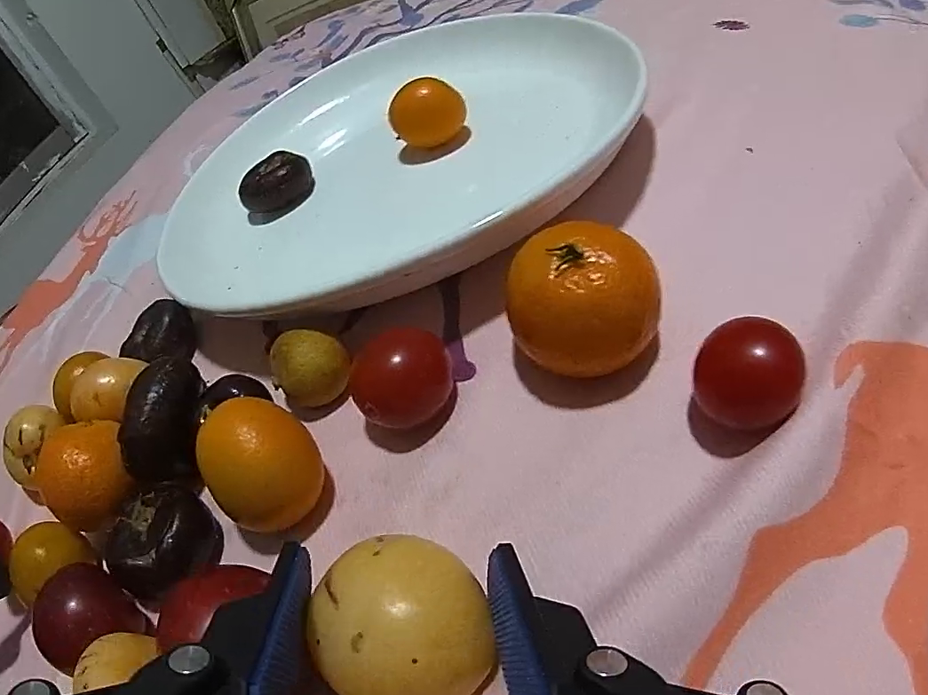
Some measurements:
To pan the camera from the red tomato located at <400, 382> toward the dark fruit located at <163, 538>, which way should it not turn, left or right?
right
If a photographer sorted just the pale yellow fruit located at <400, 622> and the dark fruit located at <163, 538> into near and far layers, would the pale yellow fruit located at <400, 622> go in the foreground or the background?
the foreground
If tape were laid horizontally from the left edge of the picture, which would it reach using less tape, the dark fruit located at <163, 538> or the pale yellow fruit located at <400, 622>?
the dark fruit
